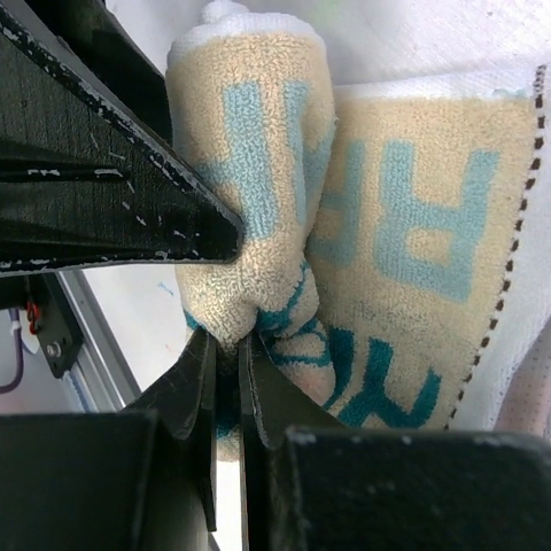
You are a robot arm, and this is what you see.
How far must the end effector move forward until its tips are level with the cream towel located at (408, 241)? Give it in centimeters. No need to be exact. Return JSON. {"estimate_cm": 2}
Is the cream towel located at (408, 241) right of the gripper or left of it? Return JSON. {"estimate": "right"}
